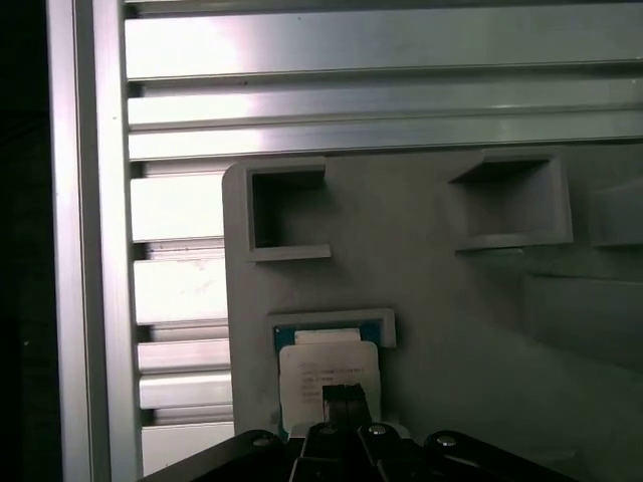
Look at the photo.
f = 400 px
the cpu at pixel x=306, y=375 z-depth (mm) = 170
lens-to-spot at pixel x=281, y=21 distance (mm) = 198
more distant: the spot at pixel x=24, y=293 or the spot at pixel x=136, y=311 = spot at pixel x=24, y=293
